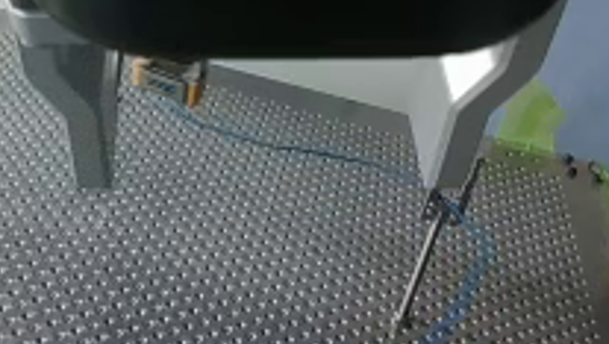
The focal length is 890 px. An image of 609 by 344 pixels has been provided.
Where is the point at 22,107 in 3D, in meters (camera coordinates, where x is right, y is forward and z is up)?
(-0.301, 0.928, 0.069)

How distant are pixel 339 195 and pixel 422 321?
0.609 feet

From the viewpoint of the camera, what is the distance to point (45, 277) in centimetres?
71.3

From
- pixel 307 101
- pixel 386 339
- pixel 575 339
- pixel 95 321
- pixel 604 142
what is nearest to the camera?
pixel 95 321

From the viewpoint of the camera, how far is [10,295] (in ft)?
2.249

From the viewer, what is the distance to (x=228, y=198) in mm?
876

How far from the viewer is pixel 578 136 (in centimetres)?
130.7

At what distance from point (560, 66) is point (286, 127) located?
21.49 inches

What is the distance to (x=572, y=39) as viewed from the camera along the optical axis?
1407 mm

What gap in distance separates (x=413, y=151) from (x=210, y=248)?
336mm

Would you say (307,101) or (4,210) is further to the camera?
(307,101)

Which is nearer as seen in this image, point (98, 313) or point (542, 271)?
point (98, 313)

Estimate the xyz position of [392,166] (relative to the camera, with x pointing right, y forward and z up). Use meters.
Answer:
(0.097, 1.012, 0.007)

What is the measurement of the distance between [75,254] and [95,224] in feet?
0.155

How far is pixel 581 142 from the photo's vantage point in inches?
51.19

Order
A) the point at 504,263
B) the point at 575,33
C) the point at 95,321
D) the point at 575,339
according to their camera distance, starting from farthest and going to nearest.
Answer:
the point at 575,33 → the point at 504,263 → the point at 575,339 → the point at 95,321

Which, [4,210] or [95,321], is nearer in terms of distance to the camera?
[95,321]

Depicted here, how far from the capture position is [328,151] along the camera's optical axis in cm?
100.3

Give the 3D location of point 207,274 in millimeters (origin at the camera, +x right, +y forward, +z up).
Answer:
(-83, 768, -89)

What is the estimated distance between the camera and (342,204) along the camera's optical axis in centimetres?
91.9

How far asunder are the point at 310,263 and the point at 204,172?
0.161 meters

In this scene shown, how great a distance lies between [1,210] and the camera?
77.2cm

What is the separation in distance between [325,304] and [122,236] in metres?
0.187
